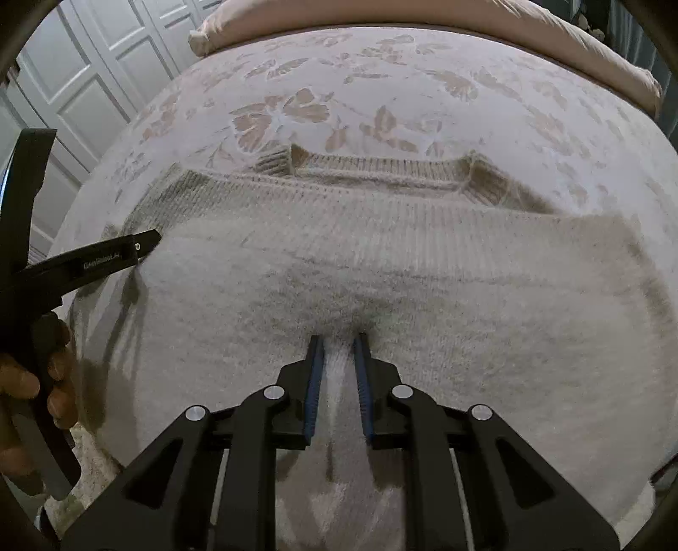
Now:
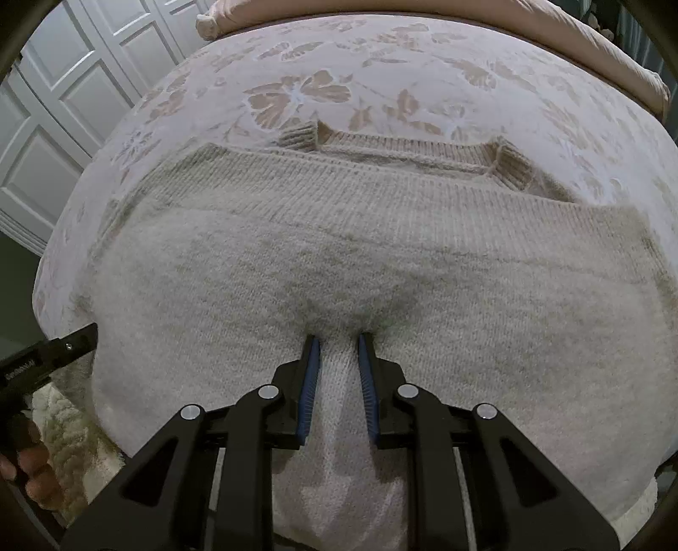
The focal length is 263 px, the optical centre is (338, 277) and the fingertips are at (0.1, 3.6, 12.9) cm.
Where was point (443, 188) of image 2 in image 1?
[410, 208]
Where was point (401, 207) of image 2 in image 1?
[365, 229]
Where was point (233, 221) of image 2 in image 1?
[209, 247]
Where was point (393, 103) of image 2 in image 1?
[370, 121]
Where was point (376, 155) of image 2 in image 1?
[348, 177]
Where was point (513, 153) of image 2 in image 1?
[486, 167]
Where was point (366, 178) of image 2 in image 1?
[334, 201]
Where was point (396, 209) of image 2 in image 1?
[360, 232]
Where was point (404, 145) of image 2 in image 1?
[376, 164]
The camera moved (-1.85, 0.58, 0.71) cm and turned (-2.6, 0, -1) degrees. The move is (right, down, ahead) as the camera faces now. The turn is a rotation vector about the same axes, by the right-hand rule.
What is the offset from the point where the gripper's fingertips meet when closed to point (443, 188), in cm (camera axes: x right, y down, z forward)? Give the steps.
Same point in image 1: (410, 208)
Lens distortion: too large to triangulate
Depth ≈ 14.1 cm
Right of the camera ≈ 6.3 cm
Down from the camera ≈ -5.3 cm
Offset = (right, down, depth) - fingertips = (6.3, -5.3, 14.1) - (0.1, 3.6, 12.9) = (6.2, -8.9, 1.2) cm
Would the fingertips close on that exact spot? no
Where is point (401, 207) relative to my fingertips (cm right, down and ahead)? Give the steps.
Same point in image 1: (365, 229)
Lens distortion: small
With the camera's turn undone = (365, 229) rotated by (2.6, 0, 1) degrees = (366, 217)
Disparity in x = 366 - 401 = -35 px
Pixels from centre = 366 - 338 = 28 px
Depth = (focal length × move right - pixels from centre × move ahead) / disparity = (263 × (-1.85) - 28 × 0.71) / (-35) = (-486.55 - 19.88) / (-35) = -506.43 / (-35) = 14.5 cm
Right of the camera ≈ 3.6 cm
Down from the camera ≈ -4.1 cm
Offset = (right, down, depth) - fingertips = (3.6, -4.1, 14.5) - (0.1, 3.6, 12.9) = (3.5, -7.7, 1.6) cm
Would the fingertips close on that exact spot? no
